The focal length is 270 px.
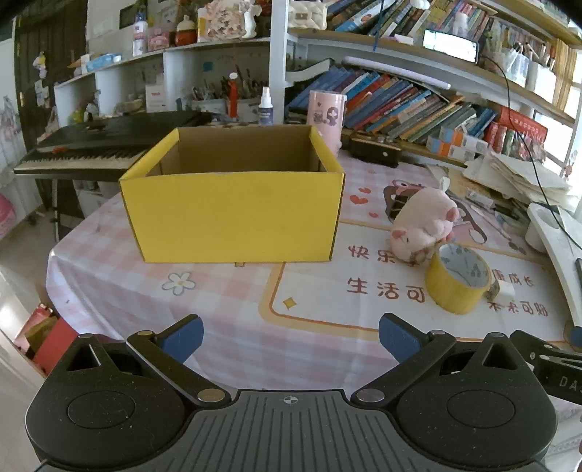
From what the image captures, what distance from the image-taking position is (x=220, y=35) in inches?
21.95

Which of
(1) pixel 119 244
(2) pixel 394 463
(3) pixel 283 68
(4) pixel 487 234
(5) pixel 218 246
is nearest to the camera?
(2) pixel 394 463

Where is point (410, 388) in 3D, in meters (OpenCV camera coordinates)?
(0.033, 0.038, 0.063)

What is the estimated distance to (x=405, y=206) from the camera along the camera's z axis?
340 millimetres

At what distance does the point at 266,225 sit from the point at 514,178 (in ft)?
1.993

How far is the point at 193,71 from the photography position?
2.789ft

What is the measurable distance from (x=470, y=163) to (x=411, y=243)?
1.758ft

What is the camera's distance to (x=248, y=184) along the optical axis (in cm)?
26.1

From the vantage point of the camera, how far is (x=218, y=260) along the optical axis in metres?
0.323

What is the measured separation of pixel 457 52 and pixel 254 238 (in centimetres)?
71.1

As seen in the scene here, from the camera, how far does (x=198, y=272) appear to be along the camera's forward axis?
0.313 metres

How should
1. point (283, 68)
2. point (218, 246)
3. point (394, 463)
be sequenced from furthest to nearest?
point (283, 68) > point (218, 246) > point (394, 463)

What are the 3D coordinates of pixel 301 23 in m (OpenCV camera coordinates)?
(0.024, -0.597, 0.526)

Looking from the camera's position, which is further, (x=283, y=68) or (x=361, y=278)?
(x=283, y=68)

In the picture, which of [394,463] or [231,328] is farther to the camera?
[231,328]

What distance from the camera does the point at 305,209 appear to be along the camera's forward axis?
11.30 inches

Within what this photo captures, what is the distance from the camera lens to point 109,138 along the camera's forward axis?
68.6 cm

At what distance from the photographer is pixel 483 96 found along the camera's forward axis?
2.043 feet

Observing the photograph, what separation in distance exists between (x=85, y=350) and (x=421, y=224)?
0.350 meters

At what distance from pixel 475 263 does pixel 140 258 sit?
0.450 m

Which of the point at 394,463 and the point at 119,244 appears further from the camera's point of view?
the point at 119,244

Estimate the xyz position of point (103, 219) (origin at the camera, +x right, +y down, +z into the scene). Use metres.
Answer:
(-0.329, -0.054, 0.390)

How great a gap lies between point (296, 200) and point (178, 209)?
5.01 inches
